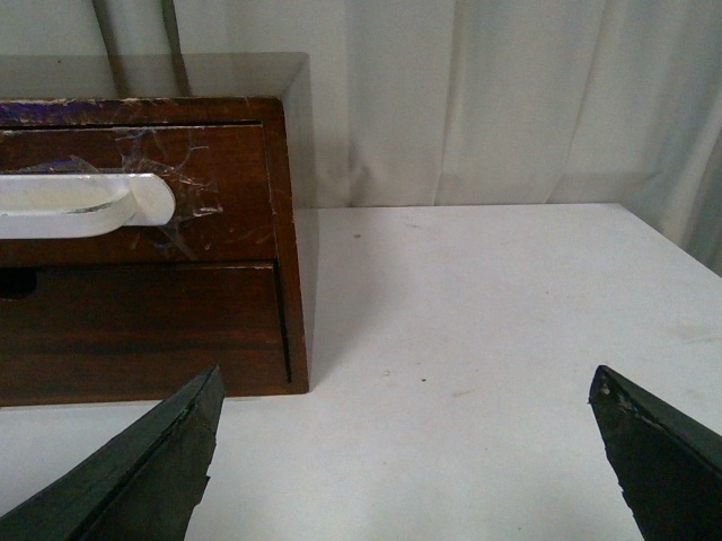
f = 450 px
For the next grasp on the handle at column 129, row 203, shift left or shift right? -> left
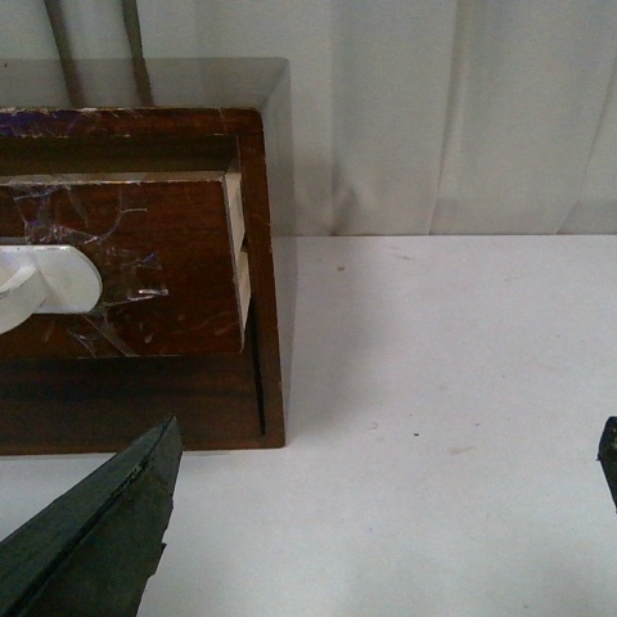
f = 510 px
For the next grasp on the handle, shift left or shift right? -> left
